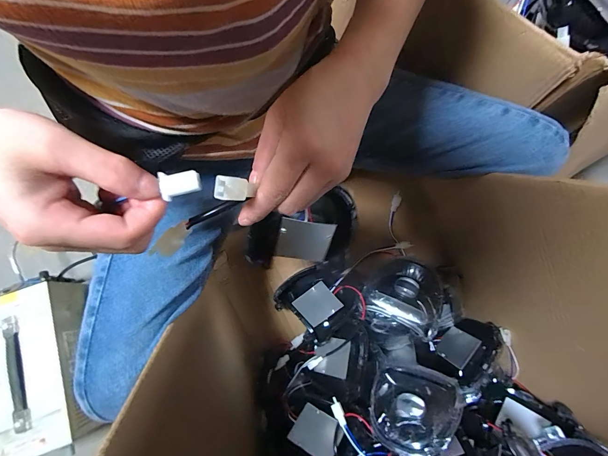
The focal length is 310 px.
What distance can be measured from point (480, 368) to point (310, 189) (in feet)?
1.725

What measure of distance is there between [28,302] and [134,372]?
47.5cm

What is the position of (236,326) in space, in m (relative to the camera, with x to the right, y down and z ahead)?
(-0.113, 0.165, 0.521)

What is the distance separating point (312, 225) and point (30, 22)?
26.4 centimetres

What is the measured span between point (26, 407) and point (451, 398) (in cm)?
71.4

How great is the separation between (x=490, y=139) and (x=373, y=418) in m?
0.417

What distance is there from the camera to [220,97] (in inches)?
10.06

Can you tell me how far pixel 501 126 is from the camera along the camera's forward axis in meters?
0.342

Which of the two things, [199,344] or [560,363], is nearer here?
[199,344]

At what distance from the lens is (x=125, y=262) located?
33.8 cm

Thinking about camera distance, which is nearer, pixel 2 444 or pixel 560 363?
pixel 560 363

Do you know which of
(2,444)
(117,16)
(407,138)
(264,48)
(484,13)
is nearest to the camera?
(117,16)

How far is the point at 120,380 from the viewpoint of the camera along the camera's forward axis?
300 mm

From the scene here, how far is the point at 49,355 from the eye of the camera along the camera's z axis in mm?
579

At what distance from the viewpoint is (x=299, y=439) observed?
453 mm

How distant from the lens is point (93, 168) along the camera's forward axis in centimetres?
14.9

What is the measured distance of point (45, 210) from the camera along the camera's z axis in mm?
141

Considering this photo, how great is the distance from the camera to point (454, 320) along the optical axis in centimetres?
59.8

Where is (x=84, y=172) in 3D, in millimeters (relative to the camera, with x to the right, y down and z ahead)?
(-105, -27, 148)

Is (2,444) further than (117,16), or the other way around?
(2,444)

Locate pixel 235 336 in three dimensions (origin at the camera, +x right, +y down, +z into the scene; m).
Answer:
(-0.111, 0.178, 0.507)

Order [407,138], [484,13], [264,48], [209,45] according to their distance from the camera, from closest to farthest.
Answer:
[209,45] → [264,48] → [484,13] → [407,138]

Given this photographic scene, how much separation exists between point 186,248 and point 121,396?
0.518 feet
